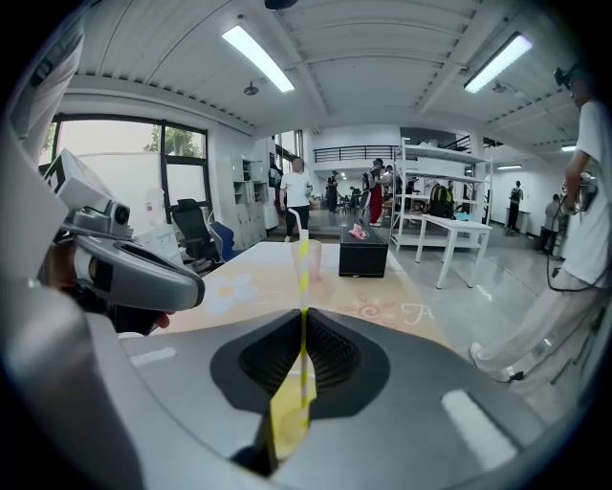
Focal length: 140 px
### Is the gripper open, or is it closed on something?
It's closed on a yellow-and-white striped straw.

### Is it the point at (368, 293) or the point at (212, 187) that's closer to the camera? Use a full sentence.
In this photo, of the point at (368, 293) and the point at (212, 187), the one closer to the camera is the point at (368, 293).

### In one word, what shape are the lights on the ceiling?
Rectangular

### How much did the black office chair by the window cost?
I can't tell its price from a photo.

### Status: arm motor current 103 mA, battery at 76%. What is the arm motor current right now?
103 mA

### I'm wondering how far the spot located at (363, 253) is from the point at (276, 129). No need to be exact. Use a full sentence.
Taking depth into account, the point at (276, 129) and the spot located at (363, 253) are 153 in apart.

